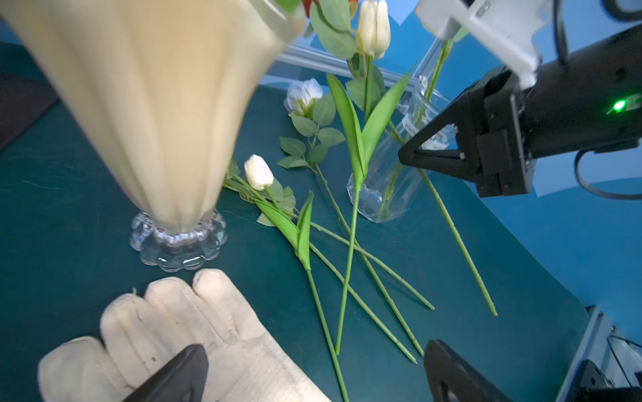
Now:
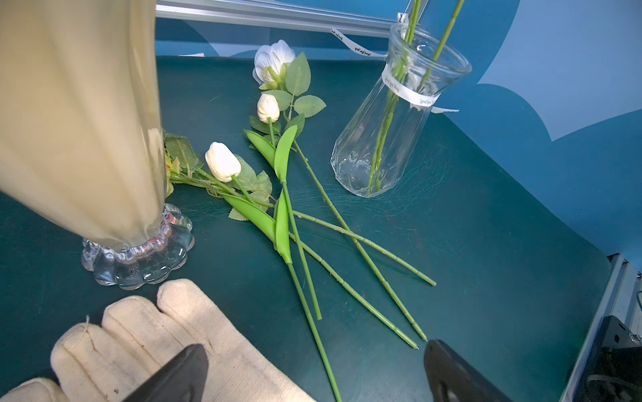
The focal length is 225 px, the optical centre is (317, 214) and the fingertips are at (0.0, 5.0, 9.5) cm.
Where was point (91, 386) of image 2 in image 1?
[132, 351]
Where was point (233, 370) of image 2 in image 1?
[255, 356]
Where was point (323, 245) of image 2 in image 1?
[337, 259]
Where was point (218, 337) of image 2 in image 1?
[244, 325]
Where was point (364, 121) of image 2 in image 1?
[381, 157]
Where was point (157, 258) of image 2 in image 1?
[197, 247]
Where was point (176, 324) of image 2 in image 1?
[208, 308]
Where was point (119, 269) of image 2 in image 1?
[164, 251]
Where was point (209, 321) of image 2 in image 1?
[237, 309]
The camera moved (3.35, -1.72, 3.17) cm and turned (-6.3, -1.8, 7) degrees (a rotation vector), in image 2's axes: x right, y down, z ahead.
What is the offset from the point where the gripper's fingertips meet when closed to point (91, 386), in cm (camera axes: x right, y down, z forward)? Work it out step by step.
Match in image 1: (132, 351)
Lens distortion: small
Without the rotation = (132, 351) rotated by (6.3, 1.8, -7) degrees = (169, 335)
Parallax in x = 169 - 91 = 78 px
Pixels from centre = 169 - 317 = -148 px
Depth = (focal length * move right - pixels from centre * move ahead) / parallax = (225 * 3.35 - (-148) * 3.17) / 78 = (753.75 - (-469.16)) / 78 = 1222.91 / 78 = 15.7 cm
Right of the camera ≈ -15.9 cm
Down from the camera ≈ 11.3 cm
From the fingertips = (right, down, depth) - fingertips = (-15.9, 11.3, 15.7) - (0.0, 5.0, 9.5) = (-15.9, 6.3, 6.2) cm
If I closed now, would that point be between the fingertips? no
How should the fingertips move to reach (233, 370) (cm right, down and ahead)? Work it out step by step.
Match in image 1: (255, 356)
Lens distortion: small
Without the rotation = (255, 356) rotated by (6.3, 1.8, -7) degrees = (281, 328)
Parallax in x = 281 - 233 = 48 px
Pixels from centre = 281 - 317 = -36 px
Depth = (focal length * move right - pixels from centre * move ahead) / parallax = (225 * 3.35 - (-36) * 3.17) / 48 = (753.75 - (-114.12)) / 48 = 867.87 / 48 = 18.1 cm
Right of the camera ≈ -6.7 cm
Down from the camera ≈ 11.7 cm
From the fingertips = (right, down, depth) - fingertips = (-6.7, 11.7, 18.1) - (0.0, 5.0, 9.5) = (-6.7, 6.7, 8.6) cm
If I closed now, would that point be between the fingertips? no
